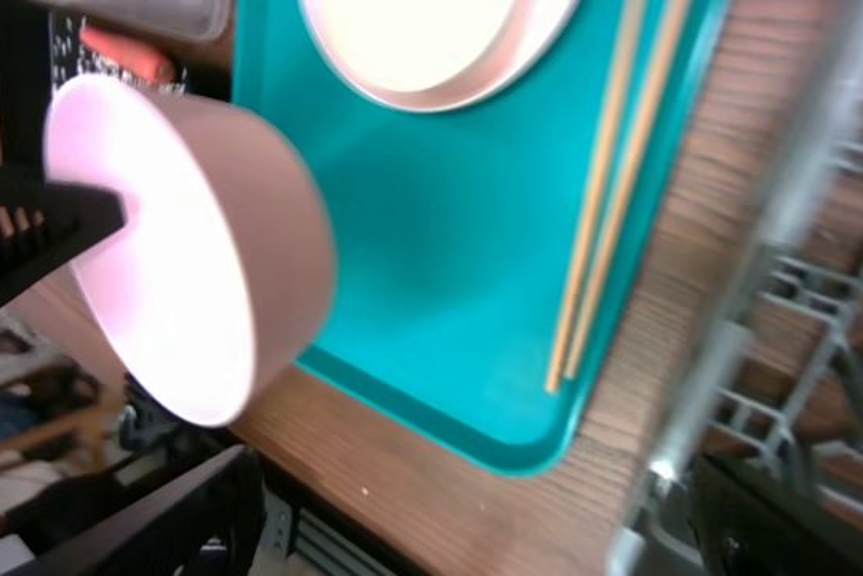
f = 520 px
**How far should the end effector advance along its axis to be level with the teal tray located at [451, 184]?
A) 24.1cm
B) 46.4cm
C) 6.5cm
D) 12.5cm**
A

**In which direction and by how much should the end effector translate sideways to align with the teal tray?**
left 1.7cm

